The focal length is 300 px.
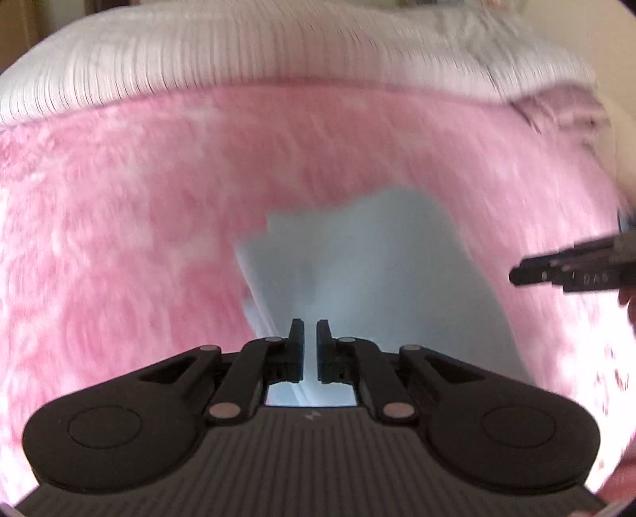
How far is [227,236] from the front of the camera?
0.980 feet

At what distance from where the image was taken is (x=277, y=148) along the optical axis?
390mm

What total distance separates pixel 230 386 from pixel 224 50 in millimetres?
553

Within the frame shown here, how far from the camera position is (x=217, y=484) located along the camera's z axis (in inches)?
1.48

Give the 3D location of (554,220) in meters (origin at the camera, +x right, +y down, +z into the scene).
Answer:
(0.454, -0.061, 0.415)

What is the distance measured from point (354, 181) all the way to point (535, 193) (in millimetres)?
390

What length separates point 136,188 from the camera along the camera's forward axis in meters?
0.321

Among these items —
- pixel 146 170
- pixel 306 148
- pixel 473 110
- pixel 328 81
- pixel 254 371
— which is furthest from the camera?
pixel 473 110

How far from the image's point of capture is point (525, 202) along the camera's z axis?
42.5 centimetres

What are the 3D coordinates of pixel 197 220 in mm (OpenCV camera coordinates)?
(-126, -35, 306)

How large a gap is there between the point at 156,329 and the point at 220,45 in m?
0.484

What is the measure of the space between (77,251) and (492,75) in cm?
93.9

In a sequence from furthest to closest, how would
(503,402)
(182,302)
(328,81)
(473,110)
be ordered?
(473,110), (328,81), (182,302), (503,402)

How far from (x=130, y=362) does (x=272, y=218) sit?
0.200 m

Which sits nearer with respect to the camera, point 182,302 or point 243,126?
point 182,302

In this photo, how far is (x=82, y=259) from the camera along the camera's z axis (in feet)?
0.832

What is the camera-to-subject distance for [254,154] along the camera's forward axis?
14.87 inches

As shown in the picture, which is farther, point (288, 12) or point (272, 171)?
point (288, 12)

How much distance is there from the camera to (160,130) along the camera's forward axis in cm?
39.0

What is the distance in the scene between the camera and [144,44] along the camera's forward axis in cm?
38.3

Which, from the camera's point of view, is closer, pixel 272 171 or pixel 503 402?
pixel 503 402

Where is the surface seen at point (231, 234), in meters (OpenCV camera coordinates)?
(-0.085, -0.019, 0.302)

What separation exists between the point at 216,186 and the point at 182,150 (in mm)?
96
